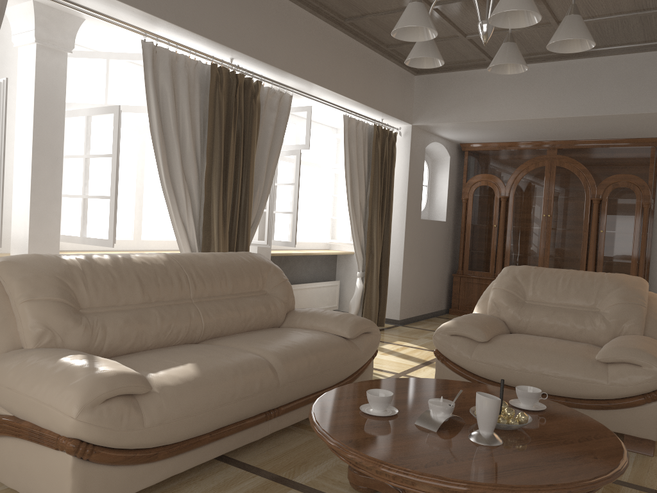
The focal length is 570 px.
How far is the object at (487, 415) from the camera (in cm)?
198.6
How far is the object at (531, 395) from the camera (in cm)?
239.7
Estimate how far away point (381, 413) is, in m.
2.214
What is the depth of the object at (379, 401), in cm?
222.3
